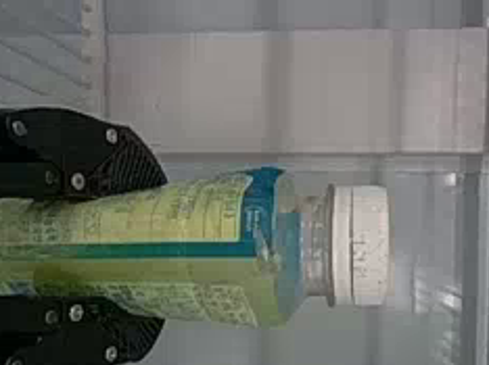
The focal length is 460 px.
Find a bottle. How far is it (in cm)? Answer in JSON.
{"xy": [216, 249], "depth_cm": 13.2}
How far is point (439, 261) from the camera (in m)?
0.332
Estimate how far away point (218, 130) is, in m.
0.317
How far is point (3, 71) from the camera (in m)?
0.318
